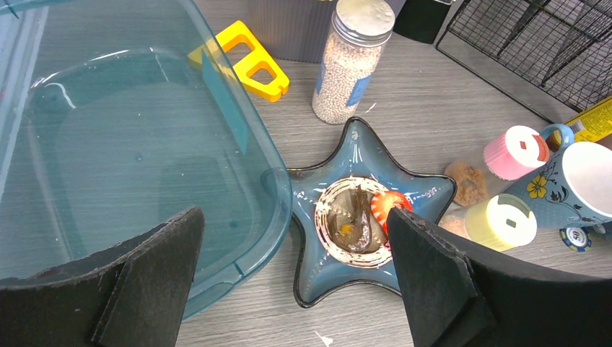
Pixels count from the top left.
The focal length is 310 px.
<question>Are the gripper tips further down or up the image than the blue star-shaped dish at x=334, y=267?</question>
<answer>up</answer>
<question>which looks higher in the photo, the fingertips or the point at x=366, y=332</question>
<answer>the fingertips</answer>
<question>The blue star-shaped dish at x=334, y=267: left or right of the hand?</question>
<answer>right</answer>
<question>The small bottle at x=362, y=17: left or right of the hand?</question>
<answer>right</answer>
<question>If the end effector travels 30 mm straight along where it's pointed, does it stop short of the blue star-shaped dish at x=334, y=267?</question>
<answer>yes</answer>
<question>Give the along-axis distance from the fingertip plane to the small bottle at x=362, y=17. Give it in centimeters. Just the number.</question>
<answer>20.8</answer>
